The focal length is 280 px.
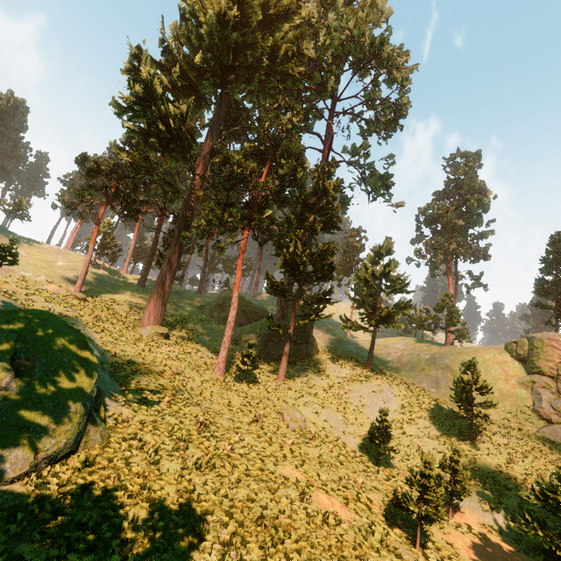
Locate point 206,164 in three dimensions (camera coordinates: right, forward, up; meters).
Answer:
(-8.43, 31.94, 13.22)

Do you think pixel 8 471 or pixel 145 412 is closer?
pixel 8 471

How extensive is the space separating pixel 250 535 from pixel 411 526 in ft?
26.7

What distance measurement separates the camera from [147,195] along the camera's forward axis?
3550cm

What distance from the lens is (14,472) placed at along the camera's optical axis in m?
8.52

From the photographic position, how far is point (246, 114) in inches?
1515

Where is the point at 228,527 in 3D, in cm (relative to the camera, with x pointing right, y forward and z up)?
(-178, 956, -841)

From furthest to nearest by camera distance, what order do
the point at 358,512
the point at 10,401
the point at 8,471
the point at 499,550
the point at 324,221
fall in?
the point at 324,221 > the point at 499,550 > the point at 358,512 > the point at 10,401 > the point at 8,471

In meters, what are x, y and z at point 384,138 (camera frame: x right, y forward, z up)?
(15.84, 42.78, 21.72)

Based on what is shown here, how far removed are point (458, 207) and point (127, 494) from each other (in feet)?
229

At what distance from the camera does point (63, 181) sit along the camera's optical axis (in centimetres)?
6869

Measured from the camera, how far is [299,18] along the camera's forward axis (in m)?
37.8

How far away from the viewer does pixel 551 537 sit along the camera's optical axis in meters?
10.1

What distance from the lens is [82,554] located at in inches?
296

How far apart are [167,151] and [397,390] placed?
112 ft

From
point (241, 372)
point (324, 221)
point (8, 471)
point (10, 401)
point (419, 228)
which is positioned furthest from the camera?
point (419, 228)

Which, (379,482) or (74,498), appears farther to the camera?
(379,482)

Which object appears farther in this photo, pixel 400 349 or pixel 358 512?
pixel 400 349

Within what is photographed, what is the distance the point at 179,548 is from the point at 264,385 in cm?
1678

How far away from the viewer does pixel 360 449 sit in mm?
20078

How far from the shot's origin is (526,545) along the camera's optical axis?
543 inches

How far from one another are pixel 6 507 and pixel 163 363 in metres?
13.1

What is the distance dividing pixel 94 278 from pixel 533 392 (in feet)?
178
